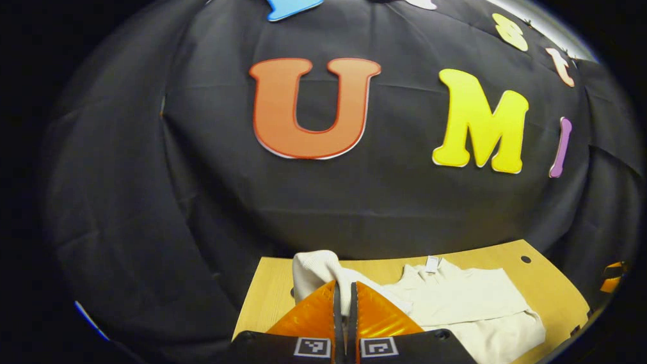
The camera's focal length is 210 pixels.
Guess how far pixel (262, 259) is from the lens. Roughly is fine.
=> Approximately 55 cm
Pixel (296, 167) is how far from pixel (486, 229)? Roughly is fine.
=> Approximately 63 cm
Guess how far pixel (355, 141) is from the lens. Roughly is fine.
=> Approximately 45 cm
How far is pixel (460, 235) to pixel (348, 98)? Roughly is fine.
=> Approximately 56 cm
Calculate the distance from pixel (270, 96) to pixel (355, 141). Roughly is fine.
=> Approximately 24 cm
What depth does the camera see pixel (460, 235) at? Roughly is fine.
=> Approximately 52 cm
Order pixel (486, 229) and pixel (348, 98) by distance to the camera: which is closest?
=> Pixel (348, 98)
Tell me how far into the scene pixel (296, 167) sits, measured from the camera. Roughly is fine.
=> Approximately 48 cm
